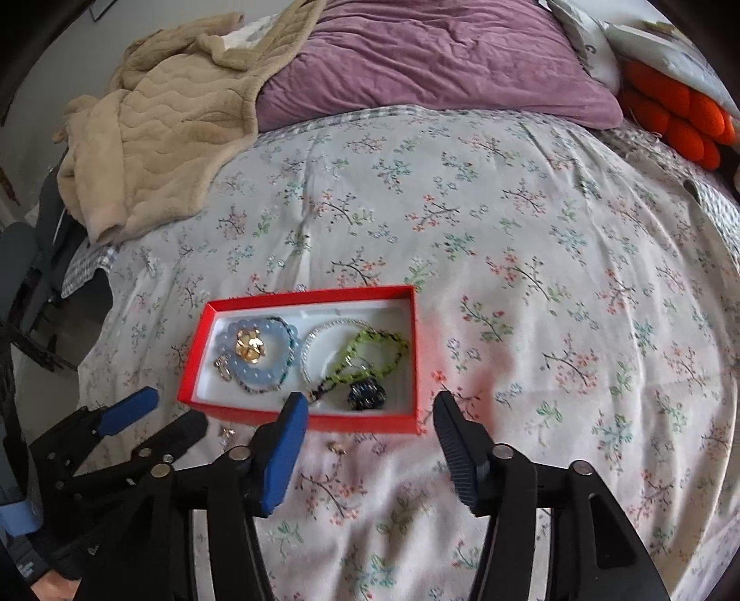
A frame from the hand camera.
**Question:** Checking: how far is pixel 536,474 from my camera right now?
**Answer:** 6.2cm

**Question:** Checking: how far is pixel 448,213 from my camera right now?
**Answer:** 28.9cm

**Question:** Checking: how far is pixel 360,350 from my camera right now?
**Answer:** 20.1cm

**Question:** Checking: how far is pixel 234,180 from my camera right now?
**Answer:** 37.0cm

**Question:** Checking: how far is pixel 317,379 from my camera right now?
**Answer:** 19.5cm

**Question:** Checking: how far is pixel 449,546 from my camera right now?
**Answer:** 14.8cm

